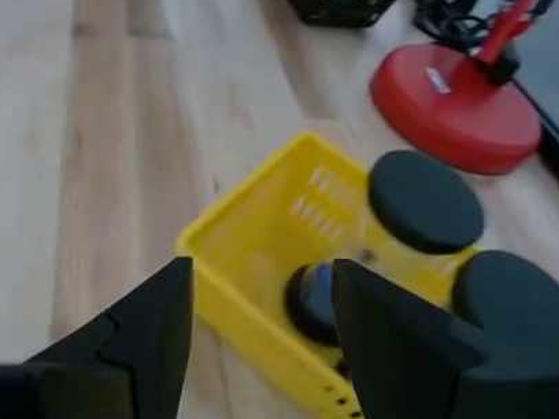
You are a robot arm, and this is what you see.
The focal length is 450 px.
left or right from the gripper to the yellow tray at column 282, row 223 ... right
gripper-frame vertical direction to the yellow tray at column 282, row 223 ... down
